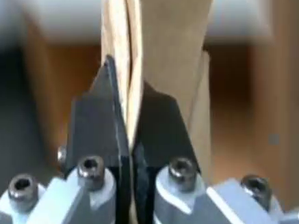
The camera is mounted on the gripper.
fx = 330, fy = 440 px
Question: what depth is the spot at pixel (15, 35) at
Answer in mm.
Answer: roughly 557 mm

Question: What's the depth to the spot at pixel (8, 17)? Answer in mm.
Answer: roughly 535 mm

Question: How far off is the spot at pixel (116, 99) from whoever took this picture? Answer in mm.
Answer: roughly 125 mm

